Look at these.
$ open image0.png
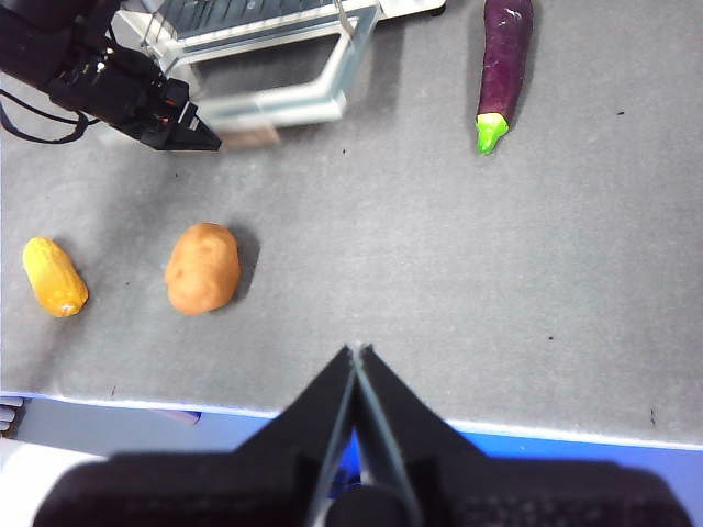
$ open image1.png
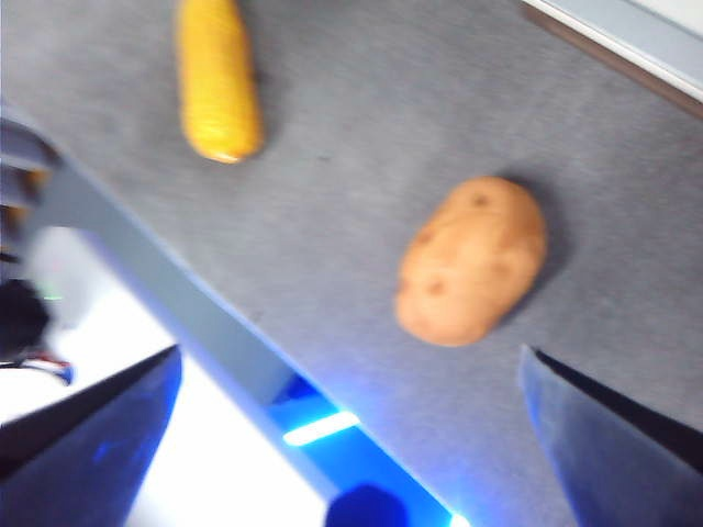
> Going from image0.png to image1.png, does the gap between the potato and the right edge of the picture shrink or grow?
Shrink
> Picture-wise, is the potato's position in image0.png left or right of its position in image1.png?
Left
